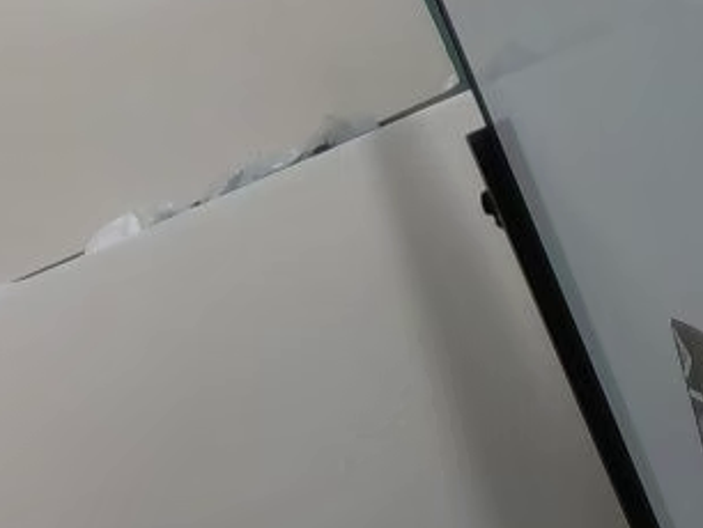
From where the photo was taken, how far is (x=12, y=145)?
4.203 ft

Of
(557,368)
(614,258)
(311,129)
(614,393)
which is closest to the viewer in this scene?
(614,258)

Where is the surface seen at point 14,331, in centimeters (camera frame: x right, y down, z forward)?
(-26.2, 5.4, 113.5)

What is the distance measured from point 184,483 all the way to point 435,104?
0.36 metres

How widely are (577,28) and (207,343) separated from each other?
1.875ft

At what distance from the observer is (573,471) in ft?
3.63

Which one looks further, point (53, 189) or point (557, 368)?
point (53, 189)

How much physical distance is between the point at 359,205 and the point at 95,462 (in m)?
0.29

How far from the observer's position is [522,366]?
1.10 m

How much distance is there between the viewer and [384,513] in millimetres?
1118

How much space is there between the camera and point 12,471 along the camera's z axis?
1.14m

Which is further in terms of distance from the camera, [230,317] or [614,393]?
[230,317]

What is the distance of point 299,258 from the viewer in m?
1.11

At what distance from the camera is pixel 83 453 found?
1133 millimetres

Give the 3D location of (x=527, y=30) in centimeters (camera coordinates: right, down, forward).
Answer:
(9.0, -12.0, 71.7)

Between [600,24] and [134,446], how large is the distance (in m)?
0.66

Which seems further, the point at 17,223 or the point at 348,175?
the point at 17,223

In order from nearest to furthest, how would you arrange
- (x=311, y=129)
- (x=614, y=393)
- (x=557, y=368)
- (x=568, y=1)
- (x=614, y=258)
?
1. (x=568, y=1)
2. (x=614, y=258)
3. (x=614, y=393)
4. (x=557, y=368)
5. (x=311, y=129)

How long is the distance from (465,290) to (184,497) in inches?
10.95

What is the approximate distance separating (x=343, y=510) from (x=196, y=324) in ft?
0.62

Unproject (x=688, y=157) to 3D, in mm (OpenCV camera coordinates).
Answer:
(133, -43, 542)

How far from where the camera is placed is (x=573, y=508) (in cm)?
110.7

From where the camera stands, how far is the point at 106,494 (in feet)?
3.72
